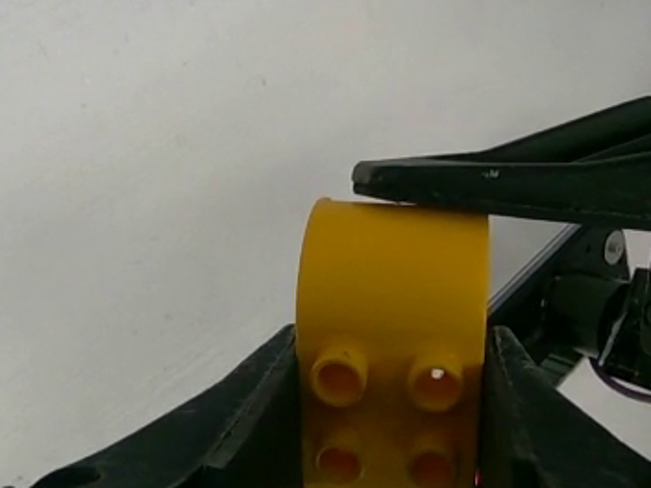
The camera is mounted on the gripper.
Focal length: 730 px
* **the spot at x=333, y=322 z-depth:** 12.1 centimeters
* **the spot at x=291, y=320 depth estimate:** 41.1 centimeters
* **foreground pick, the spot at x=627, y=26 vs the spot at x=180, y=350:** the spot at x=180, y=350
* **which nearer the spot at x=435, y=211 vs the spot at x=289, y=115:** the spot at x=435, y=211
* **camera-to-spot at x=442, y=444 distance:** 12.2 centimeters
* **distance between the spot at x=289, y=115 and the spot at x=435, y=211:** 26.8 centimeters
